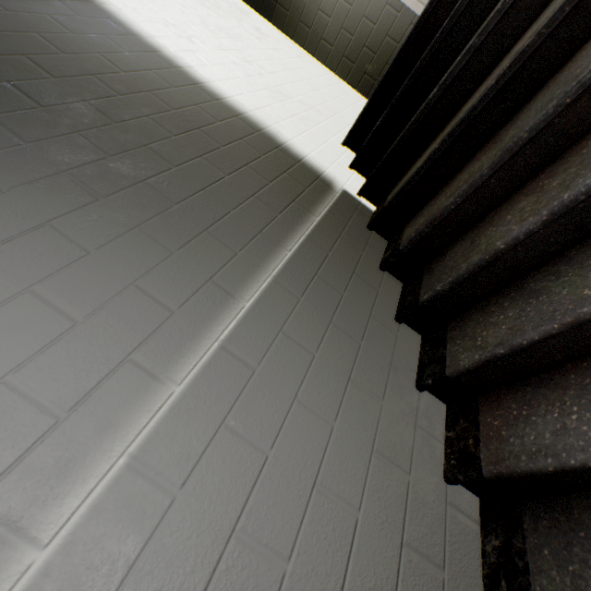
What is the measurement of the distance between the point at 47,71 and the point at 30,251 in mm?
1074

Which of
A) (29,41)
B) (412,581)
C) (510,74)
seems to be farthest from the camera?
(29,41)

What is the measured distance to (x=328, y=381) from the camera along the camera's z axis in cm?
112

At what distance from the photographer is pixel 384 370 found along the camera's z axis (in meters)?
1.28

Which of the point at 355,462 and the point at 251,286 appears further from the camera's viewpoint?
the point at 251,286

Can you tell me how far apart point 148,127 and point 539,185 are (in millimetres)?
1744

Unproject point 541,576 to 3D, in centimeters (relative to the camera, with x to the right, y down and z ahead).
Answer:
(70, 80, 84)

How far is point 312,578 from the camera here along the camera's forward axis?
2.49ft

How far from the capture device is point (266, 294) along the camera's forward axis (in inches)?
47.9

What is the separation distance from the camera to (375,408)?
1146 mm

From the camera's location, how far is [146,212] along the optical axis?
117cm

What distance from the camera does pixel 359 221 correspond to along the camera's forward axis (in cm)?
192

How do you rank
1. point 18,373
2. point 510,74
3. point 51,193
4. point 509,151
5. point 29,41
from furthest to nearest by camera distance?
point 29,41
point 510,74
point 509,151
point 51,193
point 18,373

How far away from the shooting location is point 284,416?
0.96 metres

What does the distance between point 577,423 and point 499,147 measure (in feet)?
3.47

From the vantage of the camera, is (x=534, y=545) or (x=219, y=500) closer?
(x=219, y=500)

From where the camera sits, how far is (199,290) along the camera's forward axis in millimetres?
1080

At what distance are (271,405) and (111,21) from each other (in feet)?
8.39

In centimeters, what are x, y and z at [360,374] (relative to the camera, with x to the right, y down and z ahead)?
(27, 32, 121)

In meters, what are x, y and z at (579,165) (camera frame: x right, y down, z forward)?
(0.95, -0.43, 0.99)

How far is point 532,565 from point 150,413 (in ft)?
3.93

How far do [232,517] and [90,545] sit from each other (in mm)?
302
